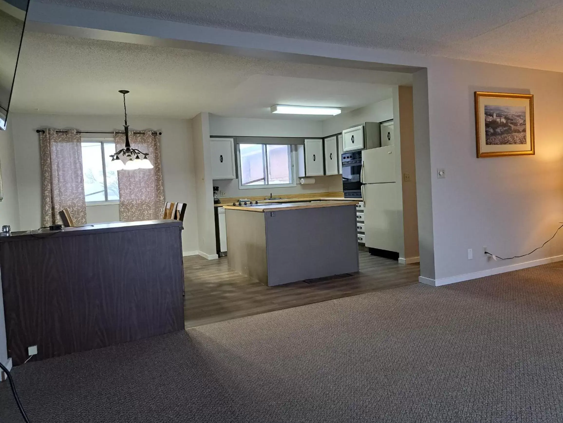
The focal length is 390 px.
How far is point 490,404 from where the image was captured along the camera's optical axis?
1902 mm

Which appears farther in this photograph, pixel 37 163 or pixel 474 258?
pixel 37 163

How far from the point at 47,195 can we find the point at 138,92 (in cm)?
234

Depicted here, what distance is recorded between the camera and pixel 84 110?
19.2 ft

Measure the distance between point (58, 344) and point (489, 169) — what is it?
14.7 feet

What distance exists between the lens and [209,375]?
2.36 meters

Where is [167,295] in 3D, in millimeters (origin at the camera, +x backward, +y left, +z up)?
(-3137, 920, -675)

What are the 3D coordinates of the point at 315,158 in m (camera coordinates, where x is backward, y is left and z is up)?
(-7.95, -0.69, 1.09)

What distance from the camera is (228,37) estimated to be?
3.05 metres

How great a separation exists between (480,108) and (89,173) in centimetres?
578

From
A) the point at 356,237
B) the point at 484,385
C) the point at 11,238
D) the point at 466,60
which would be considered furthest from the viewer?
the point at 356,237

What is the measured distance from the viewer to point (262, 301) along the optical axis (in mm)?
3896

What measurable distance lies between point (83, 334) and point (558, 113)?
18.4 ft

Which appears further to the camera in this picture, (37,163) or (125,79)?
(37,163)

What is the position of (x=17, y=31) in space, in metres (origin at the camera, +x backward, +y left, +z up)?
(-1.57, 1.07, 0.73)

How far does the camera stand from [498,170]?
439cm

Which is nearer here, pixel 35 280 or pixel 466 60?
pixel 35 280

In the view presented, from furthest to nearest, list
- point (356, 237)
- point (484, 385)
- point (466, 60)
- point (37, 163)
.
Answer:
point (37, 163), point (356, 237), point (466, 60), point (484, 385)

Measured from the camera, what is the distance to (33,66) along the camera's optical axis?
3752 millimetres

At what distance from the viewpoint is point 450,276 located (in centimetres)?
418

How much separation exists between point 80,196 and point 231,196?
2566mm

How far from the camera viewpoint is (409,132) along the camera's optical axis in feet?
17.7

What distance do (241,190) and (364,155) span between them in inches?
103
